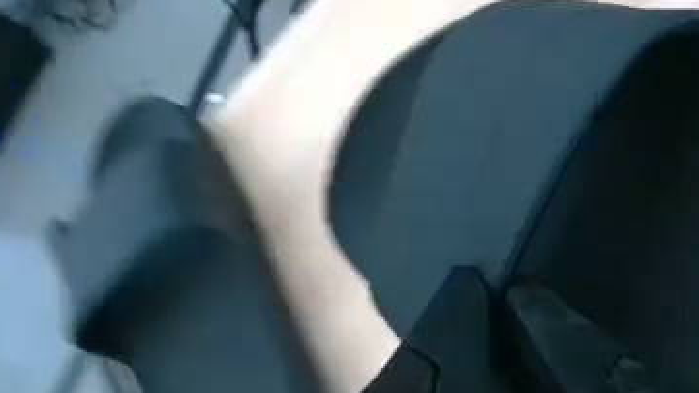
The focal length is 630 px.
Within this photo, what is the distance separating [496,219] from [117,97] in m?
2.14

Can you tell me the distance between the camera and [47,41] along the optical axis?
238.0cm

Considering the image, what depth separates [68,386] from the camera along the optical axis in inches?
76.23

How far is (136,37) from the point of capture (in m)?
2.10

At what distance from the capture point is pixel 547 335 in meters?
0.08

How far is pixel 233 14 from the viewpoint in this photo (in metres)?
1.88

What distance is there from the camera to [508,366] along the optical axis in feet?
0.29

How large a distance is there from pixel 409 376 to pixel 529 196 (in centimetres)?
4.7

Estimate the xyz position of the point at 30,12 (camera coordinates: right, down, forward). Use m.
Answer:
(-1.131, -0.662, 2.444)

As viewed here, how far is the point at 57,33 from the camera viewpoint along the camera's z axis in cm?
235.7

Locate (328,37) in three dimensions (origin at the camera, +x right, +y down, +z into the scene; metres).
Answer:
(-0.014, -0.120, 0.483)

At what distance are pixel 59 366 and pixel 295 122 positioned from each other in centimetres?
178.2

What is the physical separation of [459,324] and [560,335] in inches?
0.52

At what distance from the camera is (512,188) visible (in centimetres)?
10.9

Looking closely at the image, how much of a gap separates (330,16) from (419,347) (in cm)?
43.9

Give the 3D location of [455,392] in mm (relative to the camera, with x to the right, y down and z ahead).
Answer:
(11, 20, 64)

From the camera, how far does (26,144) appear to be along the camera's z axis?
2317 mm
